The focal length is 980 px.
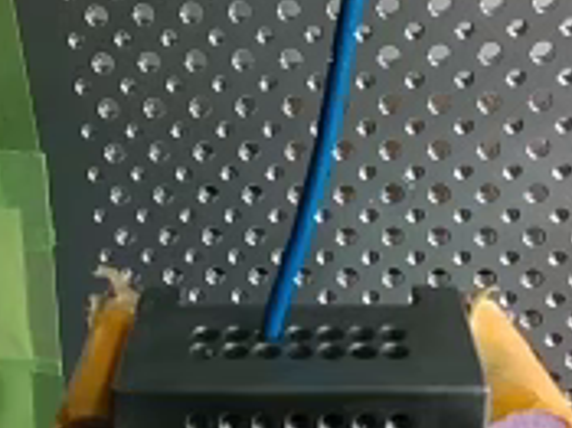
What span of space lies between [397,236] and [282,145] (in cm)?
6.4

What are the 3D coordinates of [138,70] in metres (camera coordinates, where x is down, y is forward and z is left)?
(-0.060, 0.411, 0.062)

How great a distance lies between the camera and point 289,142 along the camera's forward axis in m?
0.42

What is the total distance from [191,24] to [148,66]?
2.6 cm

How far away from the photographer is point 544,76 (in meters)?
0.39

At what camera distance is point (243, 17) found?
0.40 meters

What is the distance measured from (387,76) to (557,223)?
9.7cm

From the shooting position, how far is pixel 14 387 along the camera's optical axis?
1.591 ft

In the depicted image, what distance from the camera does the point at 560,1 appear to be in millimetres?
380

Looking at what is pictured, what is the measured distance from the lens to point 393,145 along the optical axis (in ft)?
1.35

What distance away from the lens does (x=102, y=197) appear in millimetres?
437

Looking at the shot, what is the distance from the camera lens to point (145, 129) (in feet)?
1.38

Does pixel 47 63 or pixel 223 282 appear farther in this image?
pixel 223 282

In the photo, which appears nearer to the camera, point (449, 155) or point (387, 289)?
point (449, 155)

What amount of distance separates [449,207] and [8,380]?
23.2 cm

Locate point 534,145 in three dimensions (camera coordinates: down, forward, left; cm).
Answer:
(-2.8, 40.5, -10.2)

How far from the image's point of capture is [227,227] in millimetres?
436

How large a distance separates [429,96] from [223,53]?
0.09 m

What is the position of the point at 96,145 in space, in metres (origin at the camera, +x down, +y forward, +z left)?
(-0.030, 0.427, 0.083)

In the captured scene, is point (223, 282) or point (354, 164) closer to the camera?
point (354, 164)
